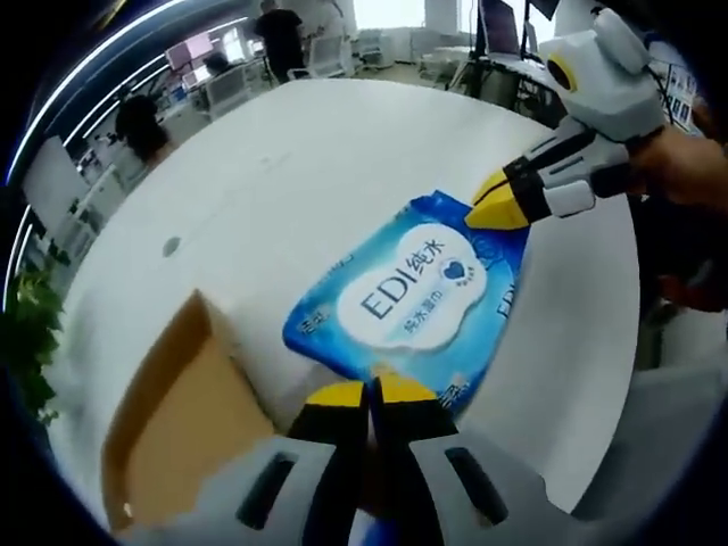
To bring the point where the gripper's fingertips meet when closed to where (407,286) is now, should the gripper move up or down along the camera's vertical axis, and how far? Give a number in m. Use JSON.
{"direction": "up", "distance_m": 0.041}

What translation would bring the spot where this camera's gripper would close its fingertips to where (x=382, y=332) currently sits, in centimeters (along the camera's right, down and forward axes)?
(0.9, -1.3, 1.7)

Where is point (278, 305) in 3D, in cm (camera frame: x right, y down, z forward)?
(-8.8, 3.2, 21.1)

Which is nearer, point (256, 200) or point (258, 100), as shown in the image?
point (256, 200)

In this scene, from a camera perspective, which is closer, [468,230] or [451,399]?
[451,399]

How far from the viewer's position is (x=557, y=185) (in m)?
0.10

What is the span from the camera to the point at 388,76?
2869 millimetres

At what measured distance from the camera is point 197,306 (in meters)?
0.17

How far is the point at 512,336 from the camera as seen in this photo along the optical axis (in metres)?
0.17

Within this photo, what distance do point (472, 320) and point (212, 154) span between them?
611mm

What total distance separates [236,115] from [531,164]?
841 millimetres

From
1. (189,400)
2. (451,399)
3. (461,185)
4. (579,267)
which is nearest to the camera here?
(451,399)

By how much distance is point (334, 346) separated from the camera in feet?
0.46

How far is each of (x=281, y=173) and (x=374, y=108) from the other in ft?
0.86

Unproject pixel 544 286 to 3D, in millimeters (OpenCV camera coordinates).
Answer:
(169, 15, 193)

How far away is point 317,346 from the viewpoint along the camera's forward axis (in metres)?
0.14

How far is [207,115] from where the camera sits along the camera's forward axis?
1.55 metres

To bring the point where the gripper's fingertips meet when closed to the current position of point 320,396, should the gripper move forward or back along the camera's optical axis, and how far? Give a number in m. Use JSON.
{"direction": "back", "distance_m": 0.040}

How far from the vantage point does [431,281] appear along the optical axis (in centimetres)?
15.8

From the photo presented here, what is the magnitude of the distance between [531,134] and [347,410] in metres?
0.54

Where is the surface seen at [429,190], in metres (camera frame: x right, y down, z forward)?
(0.067, -0.096, 0.270)

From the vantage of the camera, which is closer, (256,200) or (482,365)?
(482,365)

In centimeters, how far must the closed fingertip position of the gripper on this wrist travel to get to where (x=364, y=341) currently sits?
1.7

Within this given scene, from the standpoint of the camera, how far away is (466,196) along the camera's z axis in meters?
0.26

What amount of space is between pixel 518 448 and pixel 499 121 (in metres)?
0.54

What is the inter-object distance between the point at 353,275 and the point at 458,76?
222.6 centimetres

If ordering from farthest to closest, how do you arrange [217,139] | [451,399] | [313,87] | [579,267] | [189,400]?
[313,87] > [217,139] > [579,267] > [189,400] > [451,399]
